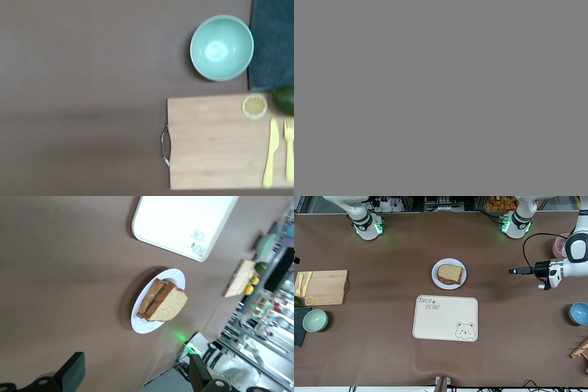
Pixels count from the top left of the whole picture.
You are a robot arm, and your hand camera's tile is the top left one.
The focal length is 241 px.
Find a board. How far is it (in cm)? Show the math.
Location: (224, 151)
Edges: (237, 94), (238, 188)
Size in the image = sqrt((238 - 237)**2 + (188 - 94)**2) = 94 px
True size ~ 24.0 cm
Distance from the camera = focal length * true size / size in the image = 241 * 24.0 / 94 = 61.5 cm
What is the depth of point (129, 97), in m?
0.603
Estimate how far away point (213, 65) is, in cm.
55.7
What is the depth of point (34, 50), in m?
0.603
